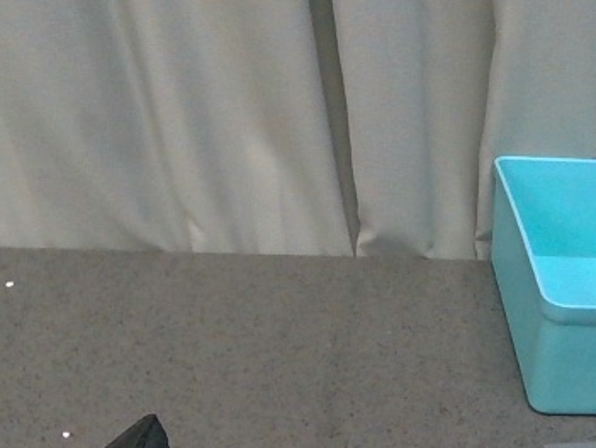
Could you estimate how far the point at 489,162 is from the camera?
2.009 ft

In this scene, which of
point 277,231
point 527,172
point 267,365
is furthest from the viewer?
point 277,231

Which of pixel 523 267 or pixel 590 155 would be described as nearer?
pixel 523 267

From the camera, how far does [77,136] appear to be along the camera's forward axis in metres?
0.637

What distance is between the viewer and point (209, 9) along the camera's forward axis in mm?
587

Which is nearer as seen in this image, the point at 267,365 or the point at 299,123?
the point at 267,365

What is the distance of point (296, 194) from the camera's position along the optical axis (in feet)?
2.137

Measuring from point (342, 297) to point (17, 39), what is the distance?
1.121 feet

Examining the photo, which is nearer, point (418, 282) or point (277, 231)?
point (418, 282)

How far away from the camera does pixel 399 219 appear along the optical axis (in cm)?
63.2

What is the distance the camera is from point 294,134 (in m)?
0.618

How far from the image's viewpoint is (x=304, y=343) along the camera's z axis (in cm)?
55.0

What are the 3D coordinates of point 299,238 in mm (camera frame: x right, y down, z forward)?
(3, 15, 671)

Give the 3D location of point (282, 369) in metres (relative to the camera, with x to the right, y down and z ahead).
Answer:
(-0.012, 0.113, 0.521)

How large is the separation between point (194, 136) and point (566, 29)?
0.331m

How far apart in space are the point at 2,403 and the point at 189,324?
0.496 feet

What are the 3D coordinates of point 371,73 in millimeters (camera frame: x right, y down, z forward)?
(60, -119, 559)

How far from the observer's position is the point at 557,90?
57.8 cm

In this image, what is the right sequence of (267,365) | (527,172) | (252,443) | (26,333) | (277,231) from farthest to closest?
1. (277,231)
2. (527,172)
3. (26,333)
4. (267,365)
5. (252,443)

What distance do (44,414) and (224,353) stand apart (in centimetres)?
13.6

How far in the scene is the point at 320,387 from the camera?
1.642 feet

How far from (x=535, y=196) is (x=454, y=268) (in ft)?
0.337

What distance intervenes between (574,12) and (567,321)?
272mm
